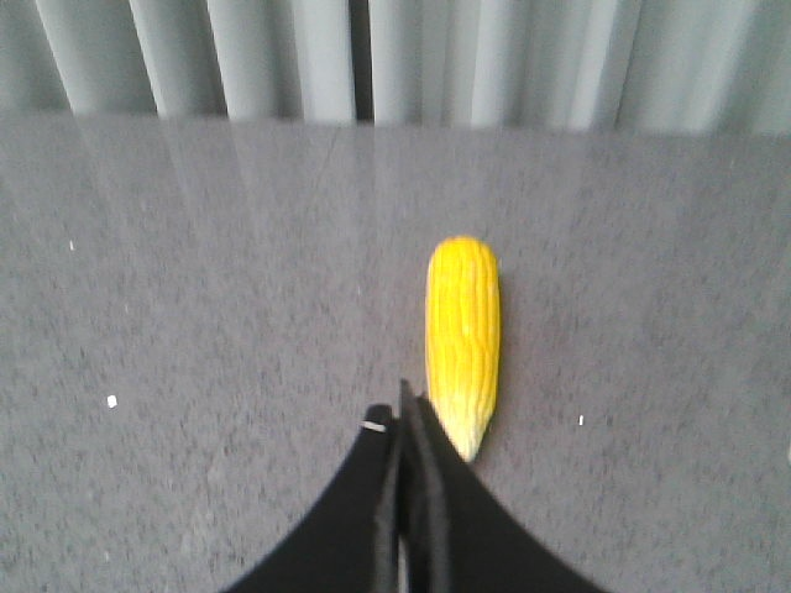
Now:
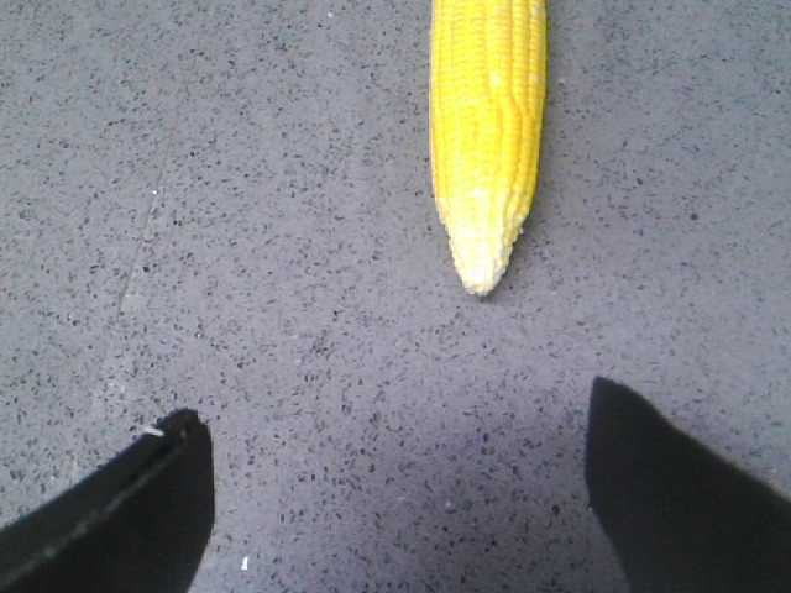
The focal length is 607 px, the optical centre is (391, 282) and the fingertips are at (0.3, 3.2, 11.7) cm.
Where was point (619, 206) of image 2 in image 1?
[558, 413]
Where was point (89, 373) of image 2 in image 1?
[181, 523]
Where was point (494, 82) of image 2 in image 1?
[466, 332]
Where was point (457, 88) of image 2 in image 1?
[443, 335]
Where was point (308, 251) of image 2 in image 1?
[341, 439]
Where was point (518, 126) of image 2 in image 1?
[482, 358]
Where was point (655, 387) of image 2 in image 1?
[589, 535]
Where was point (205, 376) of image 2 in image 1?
[265, 525]
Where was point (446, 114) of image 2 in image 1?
[436, 350]
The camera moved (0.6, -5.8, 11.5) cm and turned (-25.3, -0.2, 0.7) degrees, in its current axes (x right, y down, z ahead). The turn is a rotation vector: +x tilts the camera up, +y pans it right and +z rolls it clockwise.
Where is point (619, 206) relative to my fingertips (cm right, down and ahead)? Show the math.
Same point in image 1: (558, 413)
Lens distortion: small
Corrected for the turn = (558, 413) rotated by (25.3, 0.2, -0.7) degrees = (561, 138)
Parallax in y = 138 - 206 = -68 px
Pixels from centre = 138 - 282 = -144 px
Depth = (focal length * move down - pixels from centre * move ahead) / parallax = (607 * (-5.8) - (-144) * 11.5) / (-68) = (-3520.6 - (-1656)) / (-68) = -1864.6 / (-68) = 27.4 cm
Right of the camera = (x - centre x) * depth / focal length = (619 - 391) * 27.4 / 607 = 10.3 cm
Down from the camera = (y - centre y) * depth / focal length = (206 - 282) * 27.4 / 607 = -3.4 cm
Offset = (right, down, depth) - fingertips = (10.3, -3.4, 27.4) - (0.3, 3.2, 11.7) = (10.0, -6.6, 15.7) cm
Between the fingers? no
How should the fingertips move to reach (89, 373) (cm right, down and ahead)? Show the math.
Same point in image 1: (181, 523)
Lens distortion: small
Corrected for the turn = (181, 523) rotated by (25.3, 0.2, -0.7) degrees = (199, 246)
Parallax in y = 246 - 373 = -127 px
Pixels from centre = 246 - 282 = -36 px
Depth = (focal length * move down - pixels from centre * move ahead) / parallax = (607 * (-5.8) - (-36) * 11.5) / (-127) = (-3520.6 - (-414)) / (-127) = -3106.6 / (-127) = 24.5 cm
Right of the camera = (x - centre x) * depth / focal length = (89 - 391) * 24.5 / 607 = -12.2 cm
Down from the camera = (y - centre y) * depth / focal length = (373 - 282) * 24.5 / 607 = 3.7 cm
Offset = (right, down, depth) - fingertips = (-12.2, 3.7, 24.5) - (0.3, 3.2, 11.7) = (-12.5, 0.5, 12.8) cm
Between the fingers? no
